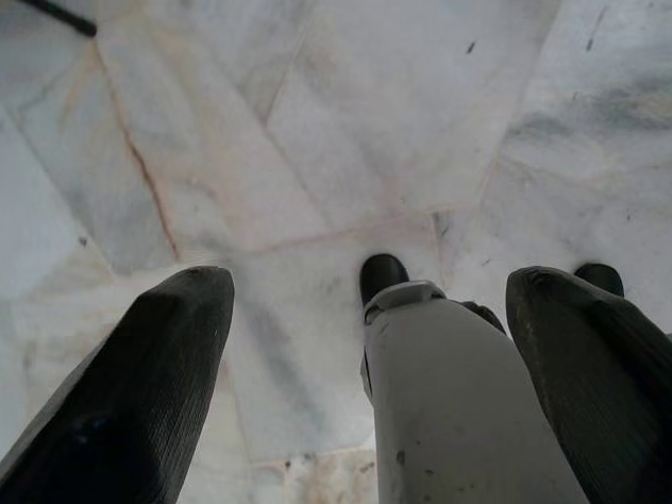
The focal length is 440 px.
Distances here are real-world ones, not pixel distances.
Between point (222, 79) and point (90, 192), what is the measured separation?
0.267 meters

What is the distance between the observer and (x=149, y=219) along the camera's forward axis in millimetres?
657

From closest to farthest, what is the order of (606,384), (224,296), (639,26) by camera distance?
1. (606,384)
2. (224,296)
3. (639,26)

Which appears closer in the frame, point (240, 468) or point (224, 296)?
point (224, 296)

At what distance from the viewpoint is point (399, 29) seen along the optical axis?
2.042ft

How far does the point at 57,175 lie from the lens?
0.672m

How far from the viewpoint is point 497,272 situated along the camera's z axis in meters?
0.612

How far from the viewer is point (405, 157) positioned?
621 mm

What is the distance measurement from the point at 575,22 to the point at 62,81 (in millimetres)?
768

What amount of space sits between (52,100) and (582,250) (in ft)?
2.699

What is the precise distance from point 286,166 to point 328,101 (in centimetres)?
11.2

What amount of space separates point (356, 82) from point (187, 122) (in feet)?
0.851

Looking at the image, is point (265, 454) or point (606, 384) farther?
point (265, 454)

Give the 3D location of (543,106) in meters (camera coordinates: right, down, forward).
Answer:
(0.294, -0.206, 0.607)

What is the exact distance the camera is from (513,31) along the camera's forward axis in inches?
23.99

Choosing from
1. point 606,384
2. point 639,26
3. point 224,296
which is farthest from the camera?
point 639,26

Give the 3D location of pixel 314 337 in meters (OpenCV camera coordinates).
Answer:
(-0.032, 0.125, 0.634)

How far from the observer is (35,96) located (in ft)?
2.219

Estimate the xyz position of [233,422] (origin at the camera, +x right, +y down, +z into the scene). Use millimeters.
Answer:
(-153, 254, 646)

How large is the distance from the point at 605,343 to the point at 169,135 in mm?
682

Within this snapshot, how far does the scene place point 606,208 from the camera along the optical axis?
0.601m

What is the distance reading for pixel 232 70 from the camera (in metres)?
0.645

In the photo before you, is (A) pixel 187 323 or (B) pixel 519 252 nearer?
(A) pixel 187 323
